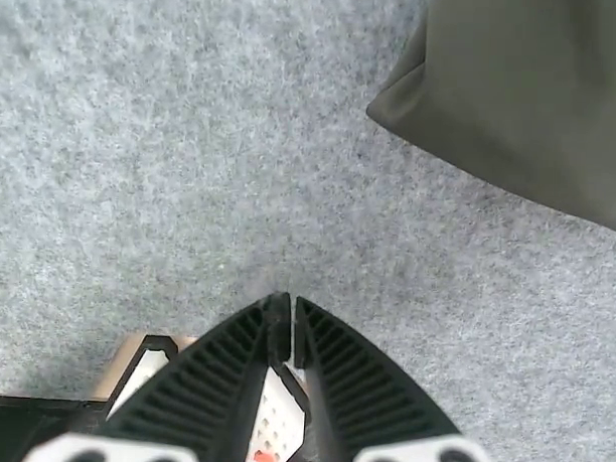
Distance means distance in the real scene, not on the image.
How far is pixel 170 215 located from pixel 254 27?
0.304ft

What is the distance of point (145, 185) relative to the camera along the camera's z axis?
211 mm

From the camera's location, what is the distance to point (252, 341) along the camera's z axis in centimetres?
11.4

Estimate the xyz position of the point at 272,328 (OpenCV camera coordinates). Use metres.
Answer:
(-0.009, 0.026, 0.120)

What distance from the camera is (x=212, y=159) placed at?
204mm

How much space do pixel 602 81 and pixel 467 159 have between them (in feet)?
0.15

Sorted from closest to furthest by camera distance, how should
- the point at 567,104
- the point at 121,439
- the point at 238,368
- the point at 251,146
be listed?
the point at 121,439 < the point at 238,368 < the point at 567,104 < the point at 251,146

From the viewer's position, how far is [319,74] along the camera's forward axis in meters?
0.19

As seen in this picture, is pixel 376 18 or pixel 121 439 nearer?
pixel 121 439

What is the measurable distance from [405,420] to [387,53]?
0.472ft

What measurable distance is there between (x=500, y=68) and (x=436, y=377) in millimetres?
172

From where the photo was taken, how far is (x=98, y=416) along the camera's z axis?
272mm

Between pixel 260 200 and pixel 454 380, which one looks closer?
pixel 260 200

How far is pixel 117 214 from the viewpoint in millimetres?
218

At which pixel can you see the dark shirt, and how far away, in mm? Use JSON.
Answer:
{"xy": [523, 92], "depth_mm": 146}

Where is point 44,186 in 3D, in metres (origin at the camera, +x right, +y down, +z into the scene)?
(-0.121, -0.020, 0.214)

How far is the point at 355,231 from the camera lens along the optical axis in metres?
0.22

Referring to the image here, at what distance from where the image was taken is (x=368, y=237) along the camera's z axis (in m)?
0.22
